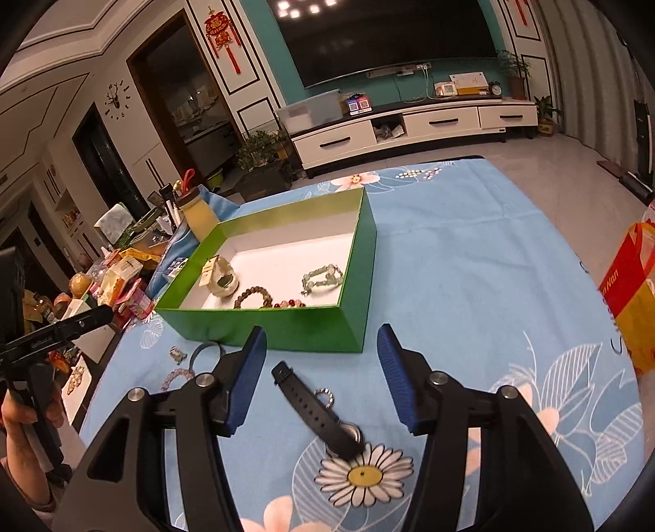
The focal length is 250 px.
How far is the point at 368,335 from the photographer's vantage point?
9.63 inches

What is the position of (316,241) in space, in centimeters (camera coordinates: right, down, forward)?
(-1.2, -4.0, 40.1)

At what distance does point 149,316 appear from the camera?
0.425m

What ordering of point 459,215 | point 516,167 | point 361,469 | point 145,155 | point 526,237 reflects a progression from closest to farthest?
1. point 361,469
2. point 526,237
3. point 459,215
4. point 516,167
5. point 145,155

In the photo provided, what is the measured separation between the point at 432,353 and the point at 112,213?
873 millimetres

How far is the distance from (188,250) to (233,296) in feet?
0.853

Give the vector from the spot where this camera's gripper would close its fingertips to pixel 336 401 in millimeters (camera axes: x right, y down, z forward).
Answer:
(11, 84, 73)

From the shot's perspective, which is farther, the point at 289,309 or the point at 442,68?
the point at 442,68

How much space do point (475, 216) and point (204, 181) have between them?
3075 millimetres

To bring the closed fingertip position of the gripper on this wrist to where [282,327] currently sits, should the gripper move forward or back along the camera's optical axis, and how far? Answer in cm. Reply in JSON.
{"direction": "forward", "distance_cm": 9.8}

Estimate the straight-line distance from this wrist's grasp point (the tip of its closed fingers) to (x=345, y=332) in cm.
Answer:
8.5

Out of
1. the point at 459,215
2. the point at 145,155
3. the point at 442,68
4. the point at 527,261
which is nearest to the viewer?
the point at 527,261

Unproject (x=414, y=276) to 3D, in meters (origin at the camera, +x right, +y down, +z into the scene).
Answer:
(0.106, 0.012, 0.279)

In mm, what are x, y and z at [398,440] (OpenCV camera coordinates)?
(58, 137, 157)

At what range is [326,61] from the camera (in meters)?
1.483

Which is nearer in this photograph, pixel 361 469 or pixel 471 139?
pixel 361 469

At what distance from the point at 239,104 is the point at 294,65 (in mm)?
595

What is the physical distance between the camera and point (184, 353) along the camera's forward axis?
1.024ft

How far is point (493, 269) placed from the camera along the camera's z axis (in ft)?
0.790

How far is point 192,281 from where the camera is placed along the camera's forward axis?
36.5 centimetres

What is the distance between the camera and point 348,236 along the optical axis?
1.247 ft

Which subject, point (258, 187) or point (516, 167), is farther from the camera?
point (258, 187)

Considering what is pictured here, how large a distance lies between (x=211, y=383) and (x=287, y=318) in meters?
0.141

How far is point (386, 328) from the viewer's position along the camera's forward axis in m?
0.111

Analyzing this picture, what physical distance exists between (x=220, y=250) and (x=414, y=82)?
2045 mm

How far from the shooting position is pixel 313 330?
0.718 feet

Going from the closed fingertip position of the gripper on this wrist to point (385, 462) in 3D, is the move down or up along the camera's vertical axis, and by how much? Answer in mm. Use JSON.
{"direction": "down", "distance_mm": 114}
